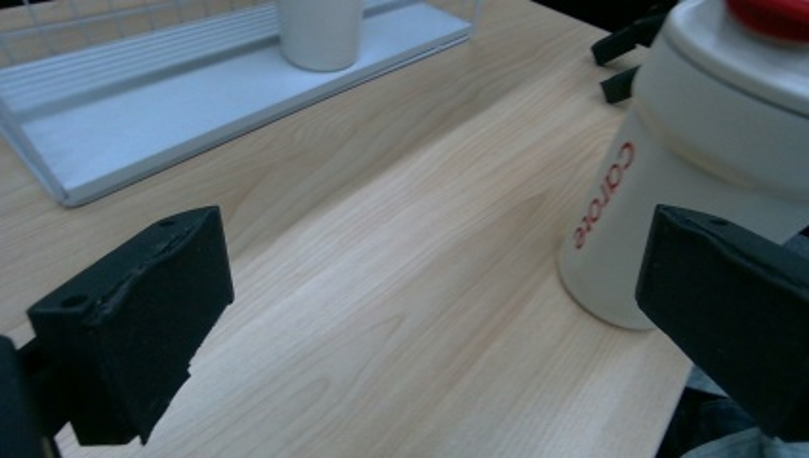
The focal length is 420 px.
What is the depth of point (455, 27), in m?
0.429
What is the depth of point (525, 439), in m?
0.180
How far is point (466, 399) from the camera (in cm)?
18.9
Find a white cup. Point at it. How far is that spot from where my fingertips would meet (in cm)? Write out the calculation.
Where the fingertips would meet: pixel (441, 236), depth ~ 11.2 cm
White cup: pixel (321, 23), depth ~ 30.3 cm
Forward = object depth - fingertip depth = 30.3 - 11.2 = 19.1 cm
Right of the fingertips ~ -7.1 cm
Down from the fingertips ~ -15.3 cm
Total distance = sqrt(forward**2 + right**2 + down**2) = sqrt(19.1**2 + (-7.1)**2 + (-15.3)**2) = 25.5 cm
